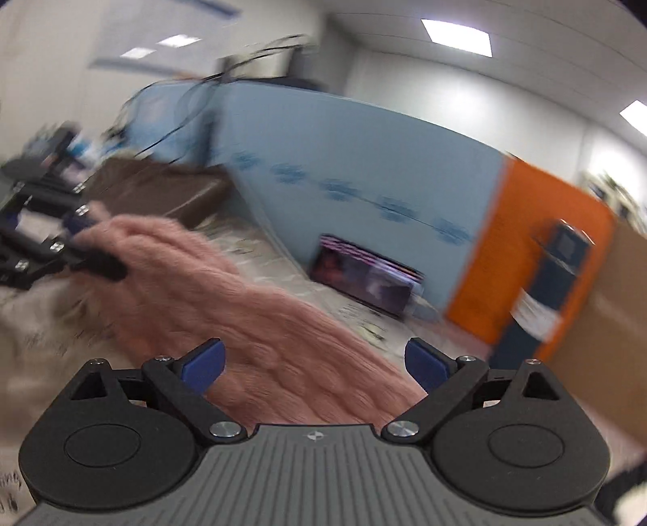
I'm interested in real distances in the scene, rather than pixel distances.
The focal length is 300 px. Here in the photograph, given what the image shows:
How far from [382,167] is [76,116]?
2160mm

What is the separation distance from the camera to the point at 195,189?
0.414 m

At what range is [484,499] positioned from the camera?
0.033 meters

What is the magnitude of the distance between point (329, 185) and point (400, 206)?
10.8 cm

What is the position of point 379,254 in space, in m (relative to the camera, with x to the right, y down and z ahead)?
(0.092, -0.021, 0.425)

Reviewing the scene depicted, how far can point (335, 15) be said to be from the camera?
8.945 feet

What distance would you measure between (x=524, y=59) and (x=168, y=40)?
10.979 ft

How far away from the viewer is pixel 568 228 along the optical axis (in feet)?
0.859

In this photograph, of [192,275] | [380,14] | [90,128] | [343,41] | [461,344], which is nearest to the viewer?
[192,275]

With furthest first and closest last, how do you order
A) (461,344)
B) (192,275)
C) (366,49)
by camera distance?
1. (366,49)
2. (461,344)
3. (192,275)

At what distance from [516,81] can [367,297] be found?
13.114 ft

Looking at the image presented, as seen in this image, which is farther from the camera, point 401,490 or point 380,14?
point 380,14

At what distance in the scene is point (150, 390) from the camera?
73mm

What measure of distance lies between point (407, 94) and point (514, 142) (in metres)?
1.543

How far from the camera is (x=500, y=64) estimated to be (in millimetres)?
2378

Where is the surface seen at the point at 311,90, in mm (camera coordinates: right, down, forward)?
(-5, -270, 402)

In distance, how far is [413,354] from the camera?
0.120 metres

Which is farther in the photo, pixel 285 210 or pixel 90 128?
pixel 90 128

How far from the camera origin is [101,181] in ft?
1.329

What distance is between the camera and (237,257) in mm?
417

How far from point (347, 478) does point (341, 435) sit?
0.44 inches

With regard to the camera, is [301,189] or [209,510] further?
[301,189]

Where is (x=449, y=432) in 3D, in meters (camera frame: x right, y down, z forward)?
(0.028, 0.034, 0.052)
